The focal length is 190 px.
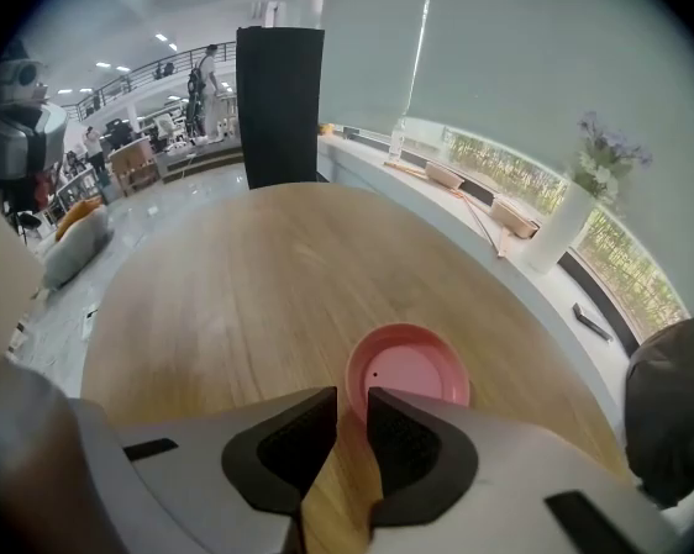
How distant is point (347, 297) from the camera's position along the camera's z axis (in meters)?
0.17

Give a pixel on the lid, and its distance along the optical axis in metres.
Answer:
(409, 370), 0.119 metres

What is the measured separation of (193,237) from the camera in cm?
22.8

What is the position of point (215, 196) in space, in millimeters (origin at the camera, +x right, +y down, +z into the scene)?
(-1353, -849, 1661)

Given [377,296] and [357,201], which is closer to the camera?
[377,296]

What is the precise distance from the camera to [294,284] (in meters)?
0.18

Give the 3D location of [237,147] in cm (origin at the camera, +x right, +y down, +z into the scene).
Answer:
(-164.5, -197.8, 233.8)

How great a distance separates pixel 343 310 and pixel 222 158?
3.40 m

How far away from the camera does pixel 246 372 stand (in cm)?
11.6

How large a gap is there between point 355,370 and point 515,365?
15.2 centimetres

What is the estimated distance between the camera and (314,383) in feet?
0.38

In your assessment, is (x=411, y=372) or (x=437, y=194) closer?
(x=411, y=372)

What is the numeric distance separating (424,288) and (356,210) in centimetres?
17.7

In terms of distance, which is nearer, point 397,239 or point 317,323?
point 317,323

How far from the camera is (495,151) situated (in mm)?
579

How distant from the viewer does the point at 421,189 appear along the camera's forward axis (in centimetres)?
62.8

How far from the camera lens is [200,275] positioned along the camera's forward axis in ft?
0.58

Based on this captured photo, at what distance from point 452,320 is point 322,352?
12.3cm
